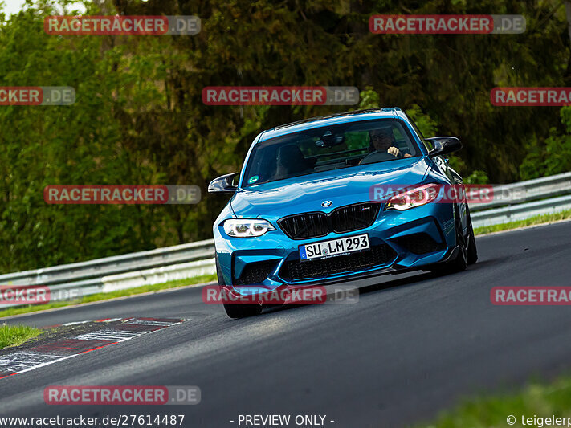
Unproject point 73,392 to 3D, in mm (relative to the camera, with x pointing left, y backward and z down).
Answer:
(1478, -13982, 1243)

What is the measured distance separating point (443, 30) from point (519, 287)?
159ft

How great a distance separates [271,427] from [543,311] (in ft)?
14.2

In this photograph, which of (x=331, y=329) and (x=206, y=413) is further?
(x=331, y=329)

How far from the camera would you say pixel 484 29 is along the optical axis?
210 feet

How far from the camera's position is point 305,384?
1114 centimetres

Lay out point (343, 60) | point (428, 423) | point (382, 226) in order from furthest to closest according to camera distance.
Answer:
point (343, 60), point (382, 226), point (428, 423)

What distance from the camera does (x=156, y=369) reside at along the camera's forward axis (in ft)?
47.2

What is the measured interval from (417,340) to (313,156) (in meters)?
7.82

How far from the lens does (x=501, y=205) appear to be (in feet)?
142

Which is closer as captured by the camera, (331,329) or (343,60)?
(331,329)

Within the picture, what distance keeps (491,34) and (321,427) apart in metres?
55.6

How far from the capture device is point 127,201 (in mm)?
70803

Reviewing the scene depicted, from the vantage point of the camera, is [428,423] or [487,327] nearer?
[428,423]

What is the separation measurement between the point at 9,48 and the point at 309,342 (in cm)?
5488

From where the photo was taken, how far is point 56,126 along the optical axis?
6817 centimetres

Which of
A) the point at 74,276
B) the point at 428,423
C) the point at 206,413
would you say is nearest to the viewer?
the point at 428,423

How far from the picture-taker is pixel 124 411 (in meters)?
12.0

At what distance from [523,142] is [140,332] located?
4646cm

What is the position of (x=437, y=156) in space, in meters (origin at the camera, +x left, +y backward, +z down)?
(-1.55, -20.50, -0.58)

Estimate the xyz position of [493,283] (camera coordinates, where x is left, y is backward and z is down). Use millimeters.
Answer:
(-1766, -17034, 586)

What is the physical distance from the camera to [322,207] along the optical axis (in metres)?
17.5

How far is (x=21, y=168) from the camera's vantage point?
66.1 meters
